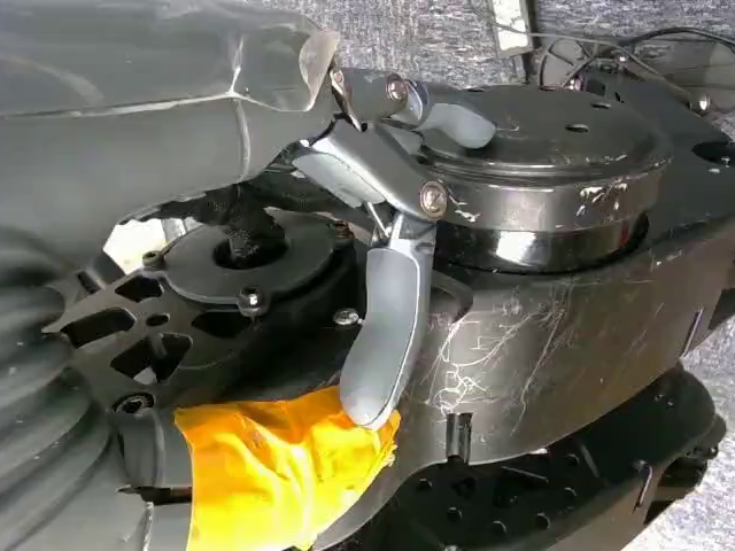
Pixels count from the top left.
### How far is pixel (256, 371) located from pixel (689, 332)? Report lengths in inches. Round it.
8 in.

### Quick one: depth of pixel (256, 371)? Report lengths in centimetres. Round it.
15 cm.

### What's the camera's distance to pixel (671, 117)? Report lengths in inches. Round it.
14 in.

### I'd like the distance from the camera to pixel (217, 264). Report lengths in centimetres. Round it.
17 cm.

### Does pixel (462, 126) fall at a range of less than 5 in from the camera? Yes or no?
No.

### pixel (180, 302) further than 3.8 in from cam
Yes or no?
Yes.

